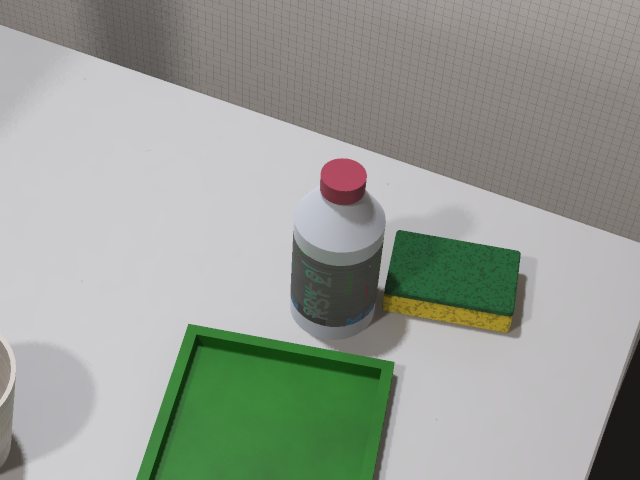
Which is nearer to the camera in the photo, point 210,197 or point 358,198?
point 358,198

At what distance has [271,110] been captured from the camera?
4.192 ft

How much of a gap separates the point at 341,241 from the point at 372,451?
0.453 ft

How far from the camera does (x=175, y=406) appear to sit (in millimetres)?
846

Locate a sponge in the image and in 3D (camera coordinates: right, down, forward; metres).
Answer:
(452, 281), at (0.095, 0.030, 0.906)

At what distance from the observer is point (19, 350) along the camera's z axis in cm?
87.8

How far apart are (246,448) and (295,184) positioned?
0.248 meters

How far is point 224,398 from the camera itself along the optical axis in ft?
2.808

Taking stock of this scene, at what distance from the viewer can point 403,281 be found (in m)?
0.903

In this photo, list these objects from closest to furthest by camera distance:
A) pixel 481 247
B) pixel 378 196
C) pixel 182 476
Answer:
pixel 182 476, pixel 481 247, pixel 378 196

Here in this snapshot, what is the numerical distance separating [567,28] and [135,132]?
371mm

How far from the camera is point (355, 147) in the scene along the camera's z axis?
1.029 meters

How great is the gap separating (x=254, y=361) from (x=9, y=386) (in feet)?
0.600

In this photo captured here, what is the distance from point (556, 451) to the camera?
0.844 meters

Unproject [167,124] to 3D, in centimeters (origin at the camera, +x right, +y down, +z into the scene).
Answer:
(-12.5, -9.5, 103.6)

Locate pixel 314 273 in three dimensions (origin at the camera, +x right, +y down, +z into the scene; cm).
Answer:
(-0.4, 2.3, 84.9)

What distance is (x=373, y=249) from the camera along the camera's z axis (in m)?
0.839

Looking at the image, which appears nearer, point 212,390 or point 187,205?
point 212,390
